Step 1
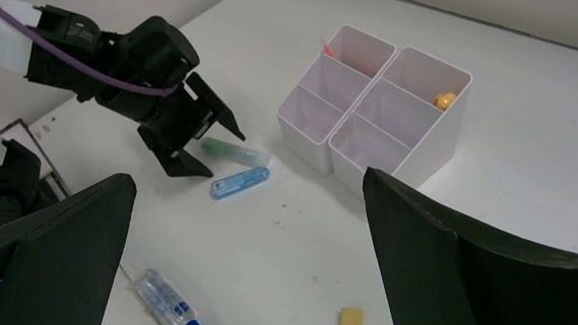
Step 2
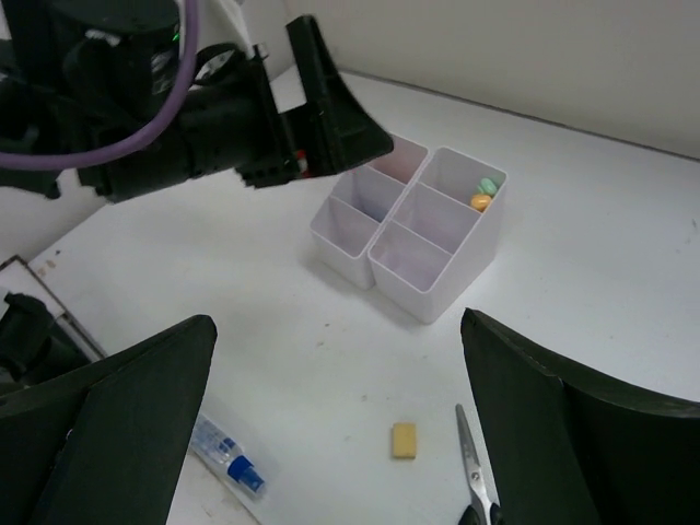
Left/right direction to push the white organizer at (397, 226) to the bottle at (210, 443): left.
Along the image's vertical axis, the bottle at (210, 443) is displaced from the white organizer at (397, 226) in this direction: down.
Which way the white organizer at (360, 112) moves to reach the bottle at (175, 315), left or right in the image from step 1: left.
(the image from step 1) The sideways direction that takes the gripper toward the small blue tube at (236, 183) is left.
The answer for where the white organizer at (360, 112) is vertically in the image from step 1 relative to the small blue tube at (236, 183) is up.
